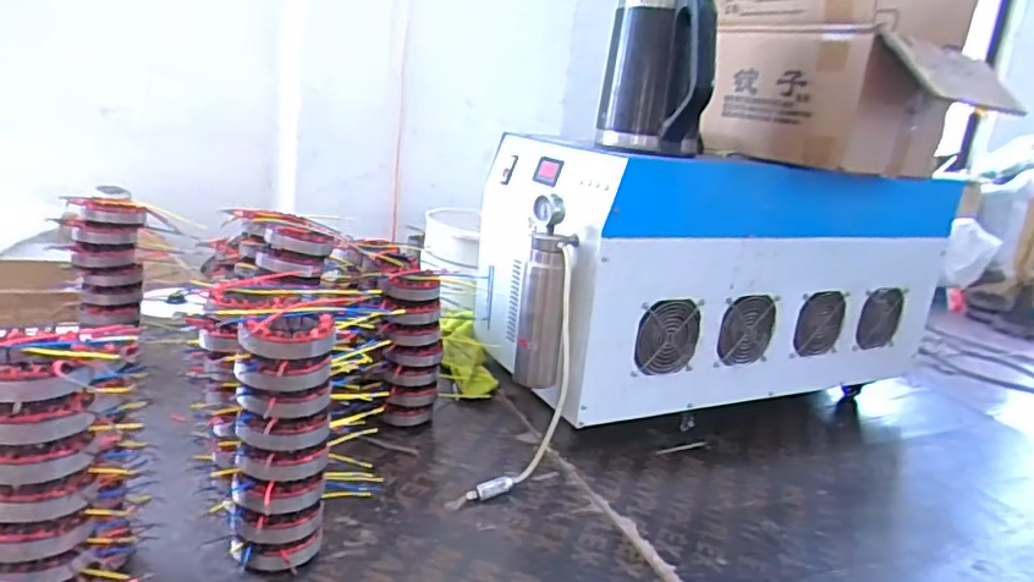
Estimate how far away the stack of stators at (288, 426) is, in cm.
68.4
